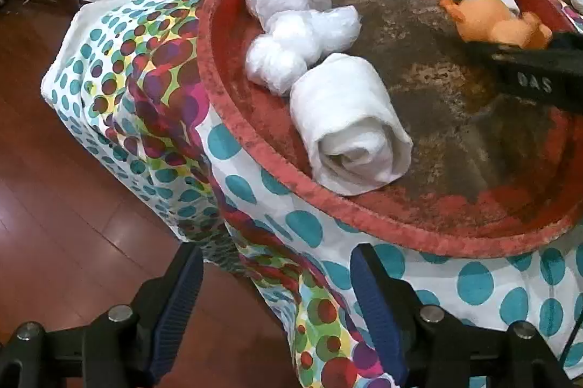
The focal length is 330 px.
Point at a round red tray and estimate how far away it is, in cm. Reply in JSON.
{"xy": [497, 180], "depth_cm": 17.4}
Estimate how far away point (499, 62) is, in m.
0.137
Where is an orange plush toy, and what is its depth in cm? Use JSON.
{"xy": [483, 18], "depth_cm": 17.8}
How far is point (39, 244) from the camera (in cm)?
78.7
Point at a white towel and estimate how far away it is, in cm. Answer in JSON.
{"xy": [354, 137], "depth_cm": 13.9}
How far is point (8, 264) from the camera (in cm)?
76.2
